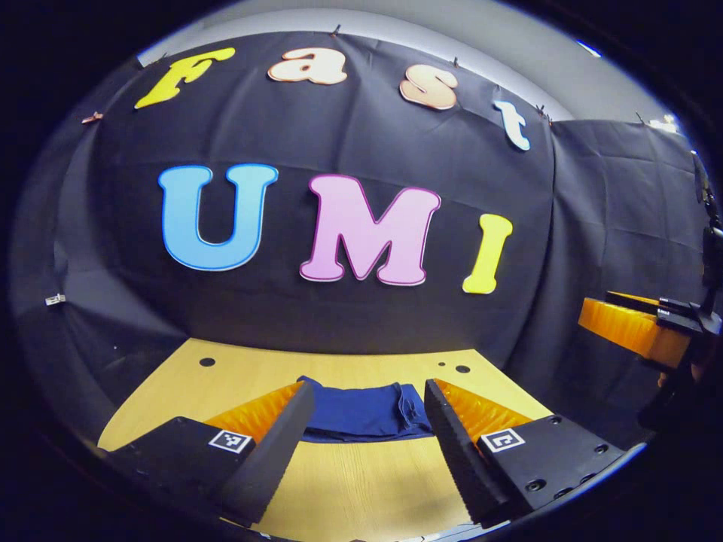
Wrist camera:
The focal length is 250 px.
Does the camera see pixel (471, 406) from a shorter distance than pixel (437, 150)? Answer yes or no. yes
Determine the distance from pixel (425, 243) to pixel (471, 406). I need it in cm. 46.4 centimetres
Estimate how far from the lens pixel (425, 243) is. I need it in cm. 51.5 centimetres
